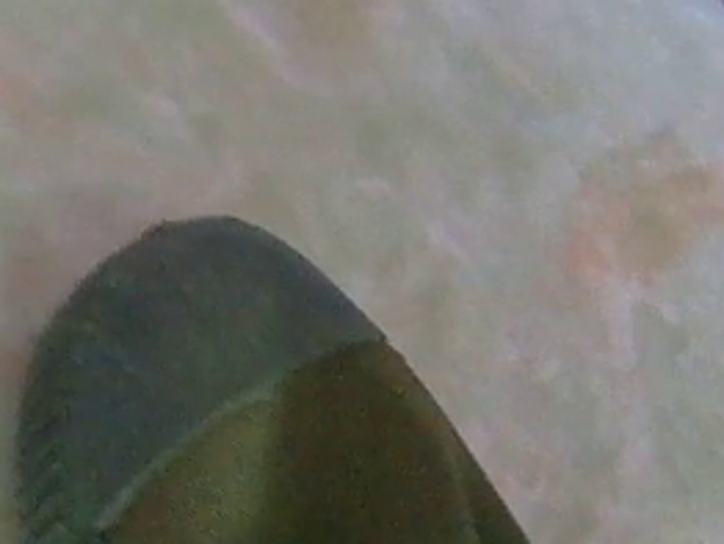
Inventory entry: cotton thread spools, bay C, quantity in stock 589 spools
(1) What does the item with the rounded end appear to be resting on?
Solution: A pale, mottled surface
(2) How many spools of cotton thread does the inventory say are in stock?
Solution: The inventory lists 589 spools in stock.
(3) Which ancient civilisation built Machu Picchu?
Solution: The Inca
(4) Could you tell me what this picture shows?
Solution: It shows a blurry close-up of a rounded, fabric-like item with a dark grey end and an olive-brown body, against a pale mottled surface.
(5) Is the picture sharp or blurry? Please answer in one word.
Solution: Blurry
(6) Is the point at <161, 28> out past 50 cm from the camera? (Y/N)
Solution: N
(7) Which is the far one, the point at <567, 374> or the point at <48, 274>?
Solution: That's the point at <567, 374>.
